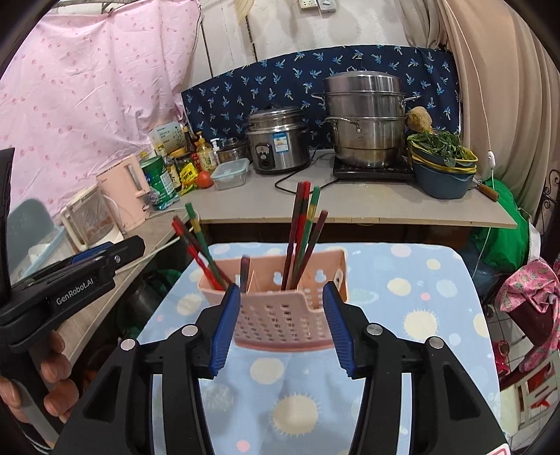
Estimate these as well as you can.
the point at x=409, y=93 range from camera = 698 millimeters
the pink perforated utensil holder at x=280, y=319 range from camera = 258 millimeters
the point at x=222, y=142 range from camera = 1171 millimeters
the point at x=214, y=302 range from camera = 264 millimeters
